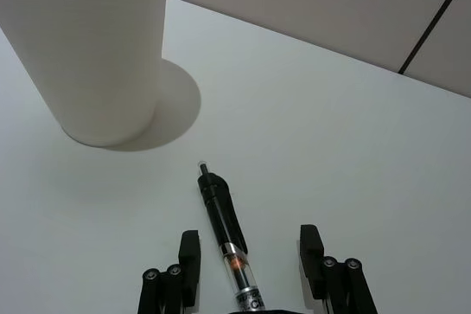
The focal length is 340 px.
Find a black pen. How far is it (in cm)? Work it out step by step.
Pixel: (214, 189)
Edges: (217, 240), (241, 232)
Size in pixels = √((241 − 217)² + (240 − 232)²) = 25 px
True size ≈ 1.3 cm
Depth = focal length × true size ÷ size in pixels = 340 × 1.3 ÷ 25 = 17.7 cm
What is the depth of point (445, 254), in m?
0.202
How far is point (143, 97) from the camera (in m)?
0.199
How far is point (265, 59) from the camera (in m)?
0.277
